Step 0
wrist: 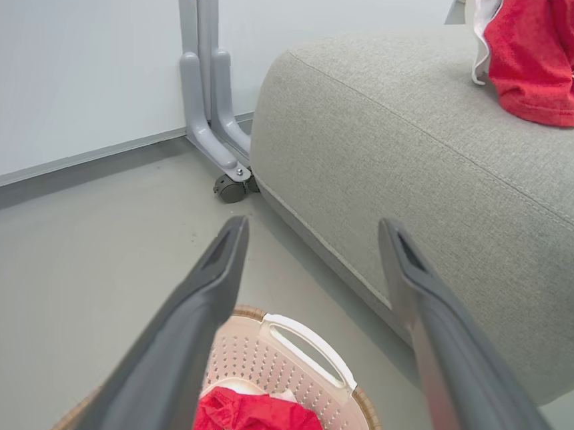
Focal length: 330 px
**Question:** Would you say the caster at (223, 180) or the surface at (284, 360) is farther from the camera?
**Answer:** The caster at (223, 180)

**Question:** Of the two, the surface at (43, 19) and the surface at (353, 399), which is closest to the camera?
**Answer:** The surface at (353, 399)

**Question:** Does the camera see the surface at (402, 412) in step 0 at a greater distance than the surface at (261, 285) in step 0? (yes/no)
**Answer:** No

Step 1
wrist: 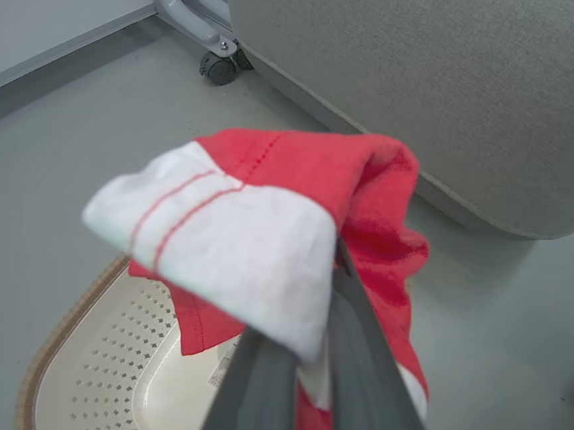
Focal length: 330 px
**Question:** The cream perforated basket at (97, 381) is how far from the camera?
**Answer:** 11.8 in

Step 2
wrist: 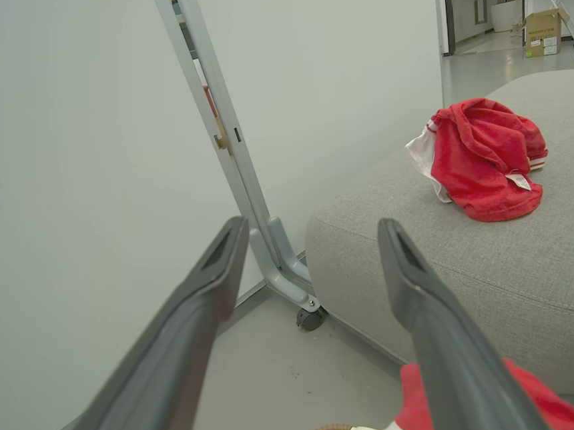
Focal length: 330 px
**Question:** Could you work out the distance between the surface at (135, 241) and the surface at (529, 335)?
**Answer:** 27.7 in

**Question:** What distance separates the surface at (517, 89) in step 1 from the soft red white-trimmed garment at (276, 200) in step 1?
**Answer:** 11.3 in

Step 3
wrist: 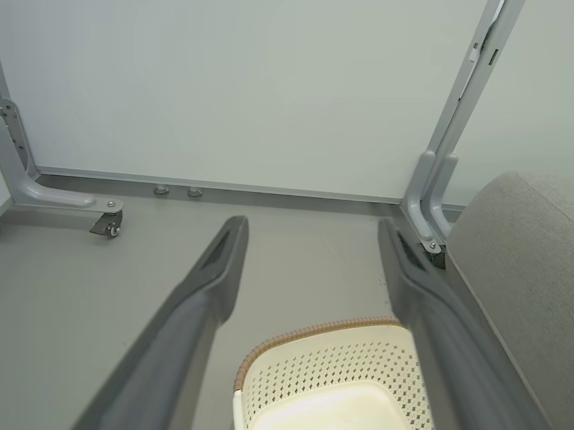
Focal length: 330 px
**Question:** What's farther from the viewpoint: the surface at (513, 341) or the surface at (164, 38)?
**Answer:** The surface at (164, 38)

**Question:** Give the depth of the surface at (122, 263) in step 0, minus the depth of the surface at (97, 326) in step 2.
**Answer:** -5.6 in

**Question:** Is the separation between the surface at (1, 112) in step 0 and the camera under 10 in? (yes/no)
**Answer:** No

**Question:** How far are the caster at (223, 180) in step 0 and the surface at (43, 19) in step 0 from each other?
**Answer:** 14.6 in

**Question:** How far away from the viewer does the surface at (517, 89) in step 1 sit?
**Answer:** 10.2 in

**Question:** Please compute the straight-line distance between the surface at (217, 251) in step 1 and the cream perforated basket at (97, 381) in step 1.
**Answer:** 12.5 in

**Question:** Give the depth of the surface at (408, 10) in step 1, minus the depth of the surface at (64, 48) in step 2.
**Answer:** -11.1 in

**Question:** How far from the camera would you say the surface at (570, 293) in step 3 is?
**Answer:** 16.6 in

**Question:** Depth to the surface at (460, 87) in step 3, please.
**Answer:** 29.1 in

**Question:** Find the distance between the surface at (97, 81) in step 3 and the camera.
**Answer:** 26.5 in

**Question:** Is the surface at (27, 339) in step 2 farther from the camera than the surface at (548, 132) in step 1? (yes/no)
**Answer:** Yes

